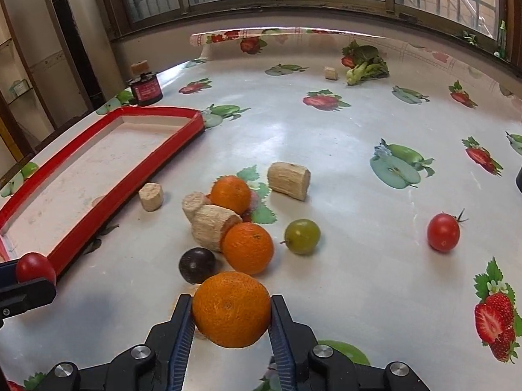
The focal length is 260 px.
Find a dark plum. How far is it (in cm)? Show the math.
Location: (196, 264)
Endpoints: (181, 275), (214, 254)
Apparent size = √((214 − 181)² + (275 − 254)²) = 39 px
Actual size ≈ 2.8 cm
Depth = focal length × actual size / apparent size = 260 × 2.8 / 39 = 18.7 cm
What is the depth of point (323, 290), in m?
0.174
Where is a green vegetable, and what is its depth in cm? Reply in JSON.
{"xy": [366, 65], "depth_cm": 39.8}
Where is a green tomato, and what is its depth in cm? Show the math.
Location: (302, 236)
Endpoints: (293, 253), (310, 220)
Apparent size = √((310 − 293)² + (253 − 220)²) = 37 px
Actual size ≈ 2.7 cm
Depth = focal length × actual size / apparent size = 260 × 2.7 / 37 = 19.0 cm
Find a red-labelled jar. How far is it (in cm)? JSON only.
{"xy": [147, 90], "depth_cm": 43.7}
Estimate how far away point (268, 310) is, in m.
0.109
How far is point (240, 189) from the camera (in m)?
0.215
